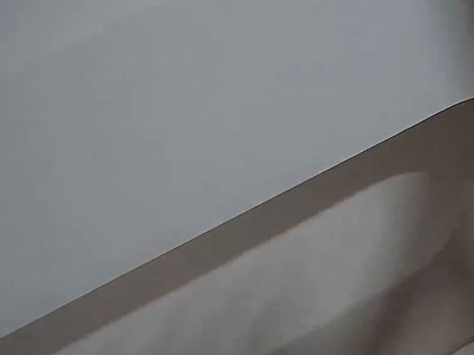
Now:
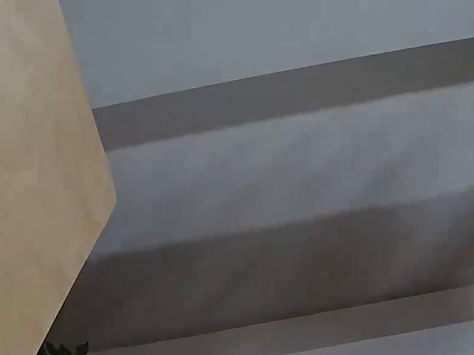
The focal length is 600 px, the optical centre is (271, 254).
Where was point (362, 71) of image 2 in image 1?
[205, 241]
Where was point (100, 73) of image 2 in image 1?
out of view
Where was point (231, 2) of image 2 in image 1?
[53, 226]
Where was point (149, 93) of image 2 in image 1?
out of view
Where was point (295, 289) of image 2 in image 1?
out of view
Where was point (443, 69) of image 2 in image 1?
[280, 215]
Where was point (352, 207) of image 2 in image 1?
out of view
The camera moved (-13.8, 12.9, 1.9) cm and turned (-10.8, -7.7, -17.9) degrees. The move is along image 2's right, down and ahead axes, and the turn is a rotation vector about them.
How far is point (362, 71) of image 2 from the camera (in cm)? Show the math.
Same point in image 1: (205, 241)
Lens distortion: small
With the camera's turn undone = (205, 241) rotated by (10.8, 7.7, 17.9) degrees = (309, 120)
Shift in x = 309 − 362 = -53 px
Pixels from centre = 309 − 271 = 38 px
Depth = (focal length × move right − pixels from centre × move ahead) / shift = (600 × (-13.8) − 38 × 1.9) / (-53) = (-8280 − 72.2) / (-53) = -8352.2 / (-53) = 157.6 cm
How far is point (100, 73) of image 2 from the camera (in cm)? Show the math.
Same point in image 1: out of view, so can't triangulate
Estimated depth ≈ 134.2 cm
